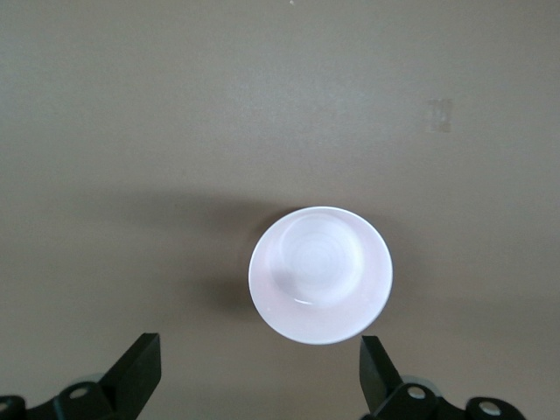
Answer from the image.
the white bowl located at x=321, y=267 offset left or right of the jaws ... right: 5 centimetres
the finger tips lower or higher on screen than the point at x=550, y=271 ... lower
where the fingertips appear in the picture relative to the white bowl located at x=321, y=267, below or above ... below
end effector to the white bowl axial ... 16 centimetres
